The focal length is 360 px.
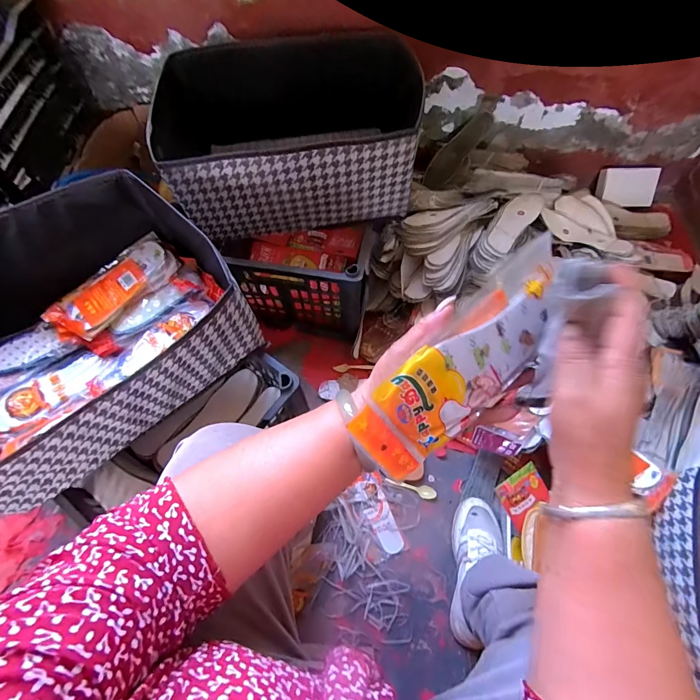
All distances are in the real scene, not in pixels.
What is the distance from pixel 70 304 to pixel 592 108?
125.8cm

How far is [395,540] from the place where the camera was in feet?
2.396

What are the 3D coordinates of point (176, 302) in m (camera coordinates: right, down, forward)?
(-0.294, -0.081, 0.617)

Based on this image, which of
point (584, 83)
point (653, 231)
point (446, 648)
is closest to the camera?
point (446, 648)

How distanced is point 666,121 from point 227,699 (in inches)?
56.88

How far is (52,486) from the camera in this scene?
0.478 m

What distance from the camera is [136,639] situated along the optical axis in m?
0.207

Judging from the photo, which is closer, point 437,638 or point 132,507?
point 132,507

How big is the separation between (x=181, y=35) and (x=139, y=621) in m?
1.013

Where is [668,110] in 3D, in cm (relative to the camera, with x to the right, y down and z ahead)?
(82.4, -61.9, 94.1)

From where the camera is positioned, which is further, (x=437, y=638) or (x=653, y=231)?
(x=653, y=231)

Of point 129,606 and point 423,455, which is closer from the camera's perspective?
point 129,606

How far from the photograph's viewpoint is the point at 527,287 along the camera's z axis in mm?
300

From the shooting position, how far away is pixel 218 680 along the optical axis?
0.753 feet

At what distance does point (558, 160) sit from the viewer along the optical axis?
1.061 meters

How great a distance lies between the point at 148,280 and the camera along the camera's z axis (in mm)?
620

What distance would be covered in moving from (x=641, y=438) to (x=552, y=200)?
57.7cm

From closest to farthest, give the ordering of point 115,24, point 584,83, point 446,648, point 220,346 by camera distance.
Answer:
point 220,346
point 446,648
point 115,24
point 584,83

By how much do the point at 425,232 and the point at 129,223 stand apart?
0.567 meters

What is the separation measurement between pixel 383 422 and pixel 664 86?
1181mm

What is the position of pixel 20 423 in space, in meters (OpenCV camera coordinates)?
(-0.500, 0.111, 0.552)

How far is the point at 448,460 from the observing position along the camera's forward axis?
2.631ft

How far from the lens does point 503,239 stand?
813 mm
